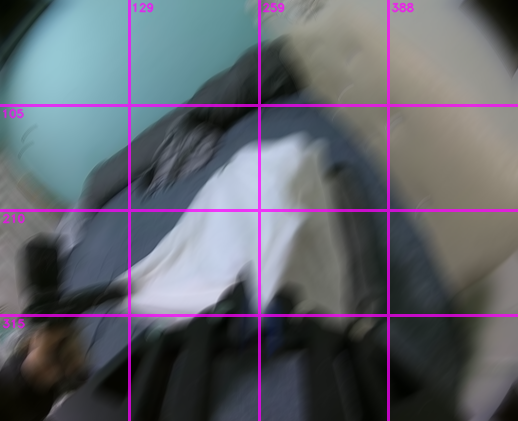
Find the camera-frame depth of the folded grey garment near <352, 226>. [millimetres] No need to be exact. 280 mm
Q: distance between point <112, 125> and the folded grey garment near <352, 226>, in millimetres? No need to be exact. 1616 mm
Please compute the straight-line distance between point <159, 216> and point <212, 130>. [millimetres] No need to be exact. 440 mm
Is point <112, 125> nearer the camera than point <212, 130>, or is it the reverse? point <212, 130>
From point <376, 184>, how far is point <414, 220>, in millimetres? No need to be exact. 106 mm
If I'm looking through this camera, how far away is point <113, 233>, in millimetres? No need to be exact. 874 mm
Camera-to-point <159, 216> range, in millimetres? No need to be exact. 718 mm
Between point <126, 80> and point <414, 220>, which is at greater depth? point <126, 80>
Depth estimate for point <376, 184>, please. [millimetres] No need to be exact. 328 mm
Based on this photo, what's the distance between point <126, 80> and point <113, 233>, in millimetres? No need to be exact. 976 mm
